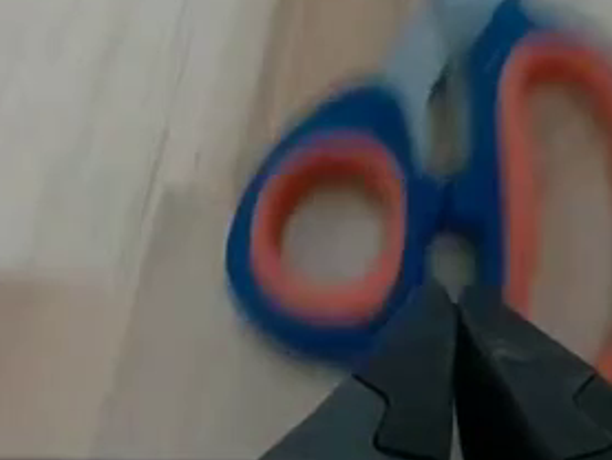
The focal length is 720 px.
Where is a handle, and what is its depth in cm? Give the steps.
Pixel: (350, 144)
Opposite edges: (259, 327), (408, 137)
Apparent span = sqrt((408 - 259)^2 + (327 - 137)^2) = 241 px
True span: about 4.6 cm
Distance from the camera = focal length * true span / apparent span = 720 * 4.6 / 241 = 13.7 cm
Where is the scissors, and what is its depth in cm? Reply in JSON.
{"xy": [482, 47], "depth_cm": 15.4}
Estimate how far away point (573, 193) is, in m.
0.143
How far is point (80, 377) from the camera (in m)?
0.129
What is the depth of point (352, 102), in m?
0.146
